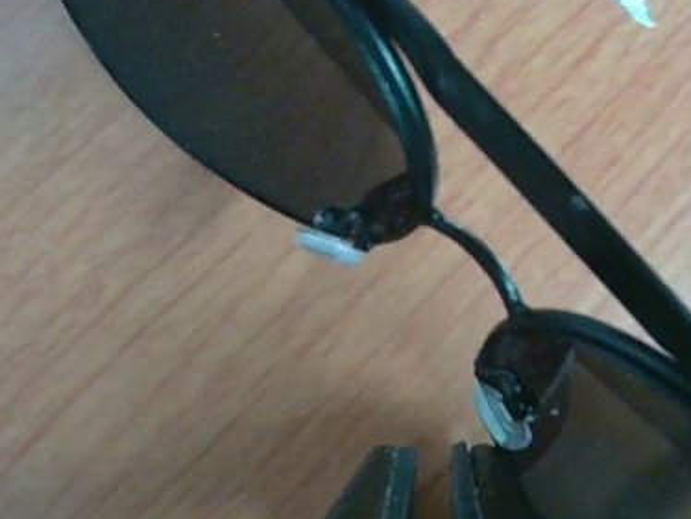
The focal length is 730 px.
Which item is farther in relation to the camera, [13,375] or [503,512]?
[13,375]

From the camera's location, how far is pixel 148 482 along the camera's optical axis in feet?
0.324

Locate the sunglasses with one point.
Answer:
(207,41)

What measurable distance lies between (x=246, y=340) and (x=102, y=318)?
19mm

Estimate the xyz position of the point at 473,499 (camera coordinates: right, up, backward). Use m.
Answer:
(0.014, -0.026, -0.078)

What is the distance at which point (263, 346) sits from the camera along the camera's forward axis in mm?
101

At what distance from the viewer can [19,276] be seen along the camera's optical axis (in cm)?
10.1

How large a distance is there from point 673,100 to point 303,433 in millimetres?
75

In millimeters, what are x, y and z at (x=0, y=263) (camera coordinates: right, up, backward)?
(-46, 0, -101)

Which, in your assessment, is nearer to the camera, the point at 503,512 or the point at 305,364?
the point at 503,512

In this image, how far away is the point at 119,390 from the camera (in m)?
0.100

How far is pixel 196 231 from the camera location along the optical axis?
0.103 meters

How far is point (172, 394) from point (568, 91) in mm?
72

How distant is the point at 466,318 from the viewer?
4.02 inches

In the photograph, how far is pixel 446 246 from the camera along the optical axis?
4.07 inches

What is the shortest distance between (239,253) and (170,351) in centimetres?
1.6

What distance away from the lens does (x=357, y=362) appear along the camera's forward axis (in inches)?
3.98
